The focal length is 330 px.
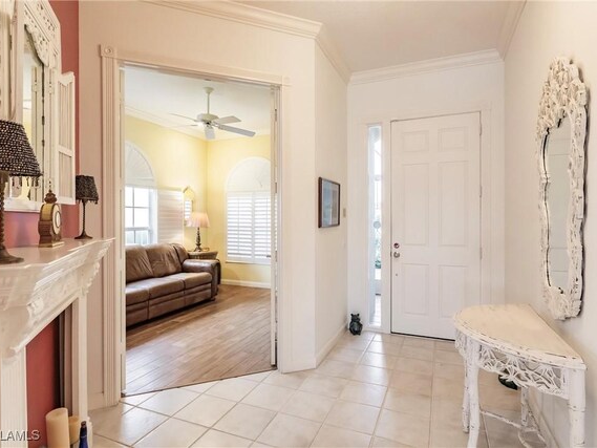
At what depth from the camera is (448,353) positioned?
3165 millimetres

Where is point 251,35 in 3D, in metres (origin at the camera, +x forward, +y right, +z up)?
(2.67, -0.38, 1.51)

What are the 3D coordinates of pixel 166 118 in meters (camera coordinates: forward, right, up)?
(5.43, -2.14, 1.72)

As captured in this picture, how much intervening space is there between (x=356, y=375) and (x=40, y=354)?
2153 millimetres

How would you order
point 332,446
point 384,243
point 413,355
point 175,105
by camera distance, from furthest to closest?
1. point 175,105
2. point 384,243
3. point 413,355
4. point 332,446

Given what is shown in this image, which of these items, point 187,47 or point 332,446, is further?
point 187,47

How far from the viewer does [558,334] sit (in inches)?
67.6

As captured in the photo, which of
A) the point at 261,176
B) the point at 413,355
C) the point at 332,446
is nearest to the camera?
the point at 332,446

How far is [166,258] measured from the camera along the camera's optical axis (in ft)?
16.7

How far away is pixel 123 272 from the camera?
2419 millimetres

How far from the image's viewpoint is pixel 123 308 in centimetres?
241

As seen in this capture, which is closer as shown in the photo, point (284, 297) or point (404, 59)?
point (284, 297)

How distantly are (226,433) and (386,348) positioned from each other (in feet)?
6.00

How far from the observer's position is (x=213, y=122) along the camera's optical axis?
4490mm

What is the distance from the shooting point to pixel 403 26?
283 centimetres

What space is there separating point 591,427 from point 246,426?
69.0 inches

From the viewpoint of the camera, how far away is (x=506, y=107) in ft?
10.2

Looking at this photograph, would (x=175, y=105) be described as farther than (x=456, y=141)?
Yes

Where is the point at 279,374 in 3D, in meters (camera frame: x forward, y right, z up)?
(2.77, -0.16, -1.24)

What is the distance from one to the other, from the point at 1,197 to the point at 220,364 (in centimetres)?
234

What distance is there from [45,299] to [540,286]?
8.23 ft

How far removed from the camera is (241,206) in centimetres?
639

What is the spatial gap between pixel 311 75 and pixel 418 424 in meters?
2.72
